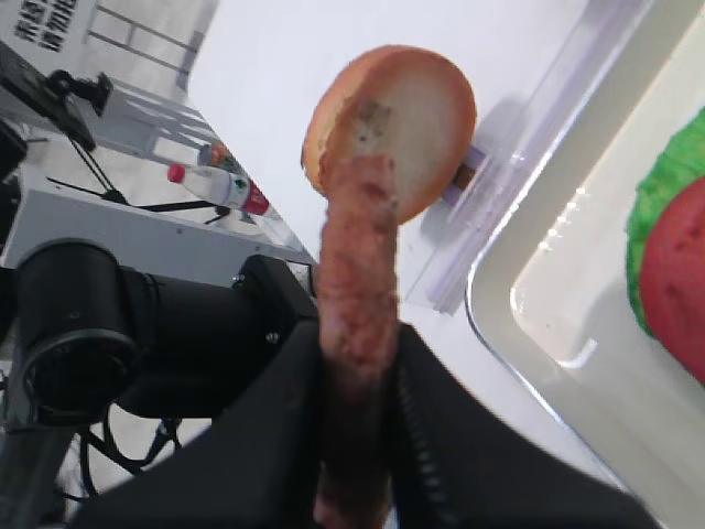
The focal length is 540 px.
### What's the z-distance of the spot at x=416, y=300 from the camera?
about 32.0 centimetres

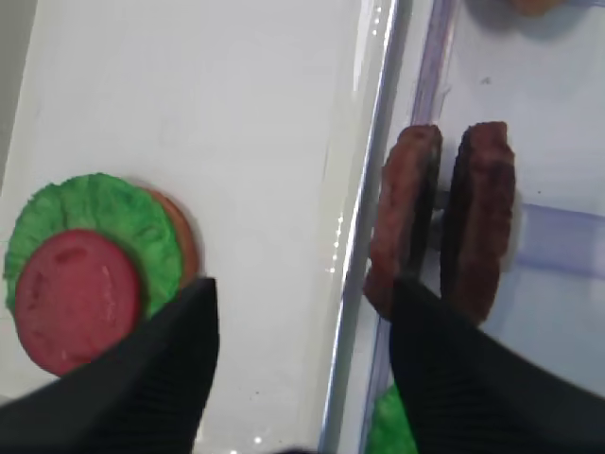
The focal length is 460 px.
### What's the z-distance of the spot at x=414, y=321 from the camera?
about 10.0 centimetres

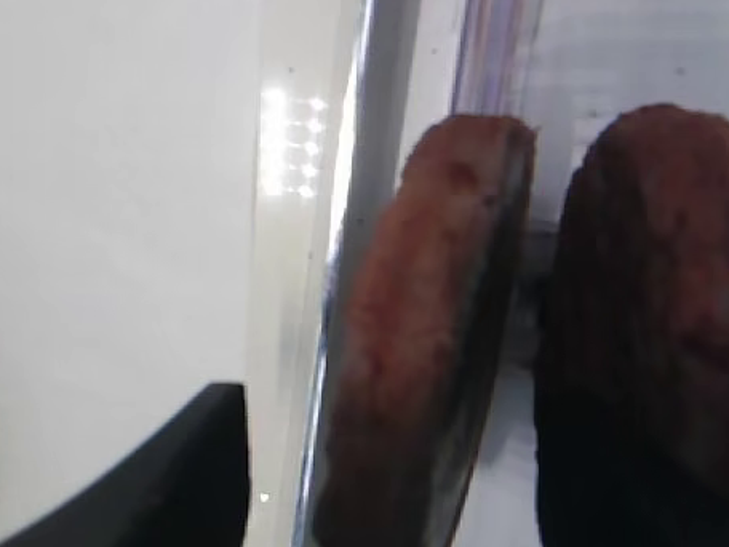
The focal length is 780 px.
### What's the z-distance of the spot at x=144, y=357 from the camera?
about 19.9 centimetres

